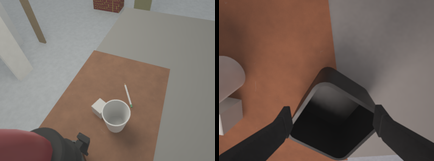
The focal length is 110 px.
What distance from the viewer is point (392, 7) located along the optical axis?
0.14 m

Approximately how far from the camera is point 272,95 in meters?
0.20

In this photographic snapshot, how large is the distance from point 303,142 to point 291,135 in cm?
2.0

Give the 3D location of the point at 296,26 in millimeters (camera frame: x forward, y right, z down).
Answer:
(157, -45, -79)

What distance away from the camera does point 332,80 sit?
12.8 cm

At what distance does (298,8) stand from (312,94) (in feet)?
0.40

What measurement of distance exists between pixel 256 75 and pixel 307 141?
13.8 cm

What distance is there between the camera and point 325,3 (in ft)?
0.47

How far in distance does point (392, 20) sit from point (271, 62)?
0.643ft

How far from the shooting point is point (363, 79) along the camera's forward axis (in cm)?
18.3

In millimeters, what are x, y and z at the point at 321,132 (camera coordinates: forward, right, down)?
(186, -8, 88)

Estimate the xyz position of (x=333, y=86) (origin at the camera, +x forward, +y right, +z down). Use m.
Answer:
(0.119, 0.008, 0.007)

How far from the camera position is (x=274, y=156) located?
26.9 cm

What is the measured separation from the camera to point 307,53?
171 mm

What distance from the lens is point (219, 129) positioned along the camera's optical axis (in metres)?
0.18

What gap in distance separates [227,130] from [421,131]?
366 millimetres

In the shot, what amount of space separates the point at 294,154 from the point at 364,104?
9.12 inches

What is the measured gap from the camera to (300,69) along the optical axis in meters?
0.18
